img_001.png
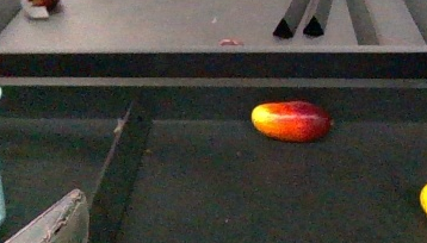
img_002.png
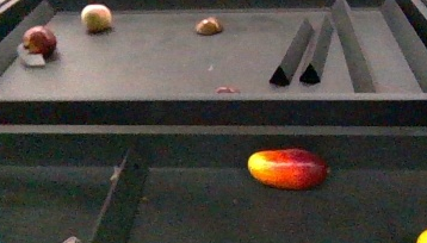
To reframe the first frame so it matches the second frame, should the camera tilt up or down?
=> up
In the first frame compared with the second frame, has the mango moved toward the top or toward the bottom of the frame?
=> toward the top
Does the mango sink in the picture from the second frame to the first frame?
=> no
